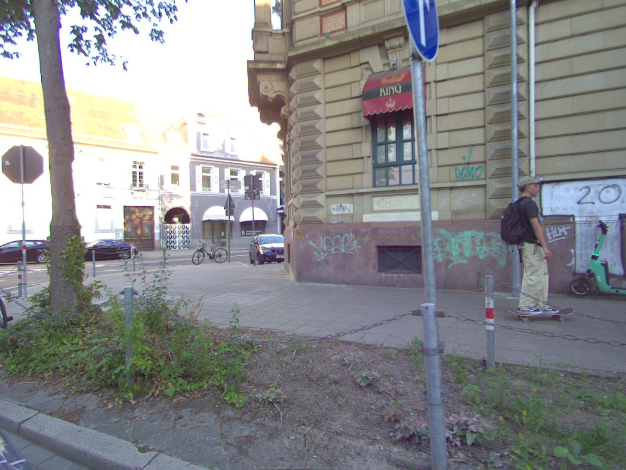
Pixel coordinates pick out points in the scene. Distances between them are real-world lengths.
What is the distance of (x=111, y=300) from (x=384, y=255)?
563 cm

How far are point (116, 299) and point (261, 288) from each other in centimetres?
298

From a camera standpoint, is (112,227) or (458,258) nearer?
(458,258)

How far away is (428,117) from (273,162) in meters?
39.6

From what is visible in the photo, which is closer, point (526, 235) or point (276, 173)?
point (526, 235)

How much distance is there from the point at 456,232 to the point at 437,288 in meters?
1.08

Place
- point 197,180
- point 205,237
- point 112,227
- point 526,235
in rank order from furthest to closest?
point 205,237 → point 197,180 → point 112,227 → point 526,235

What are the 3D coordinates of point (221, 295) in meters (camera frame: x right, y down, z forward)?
(-1.85, 1.18, 7.80)

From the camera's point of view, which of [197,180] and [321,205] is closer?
[321,205]

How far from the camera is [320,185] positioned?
28.2 ft

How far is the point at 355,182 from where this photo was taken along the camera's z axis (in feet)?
27.4

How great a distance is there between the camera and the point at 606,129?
21.6 feet

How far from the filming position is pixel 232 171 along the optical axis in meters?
37.6

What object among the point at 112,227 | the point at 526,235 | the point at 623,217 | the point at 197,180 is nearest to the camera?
the point at 526,235

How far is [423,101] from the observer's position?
213cm

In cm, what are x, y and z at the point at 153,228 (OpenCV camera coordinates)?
(-1356, -51, 3253)

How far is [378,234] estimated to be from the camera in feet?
26.4

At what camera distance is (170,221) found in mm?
37529

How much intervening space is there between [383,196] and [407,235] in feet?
3.12

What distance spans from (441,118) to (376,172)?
20.6 feet

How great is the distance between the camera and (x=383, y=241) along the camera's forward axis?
8.02m

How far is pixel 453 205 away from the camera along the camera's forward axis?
7.59 m

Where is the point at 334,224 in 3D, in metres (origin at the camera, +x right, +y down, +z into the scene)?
(0.47, -0.22, 8.54)
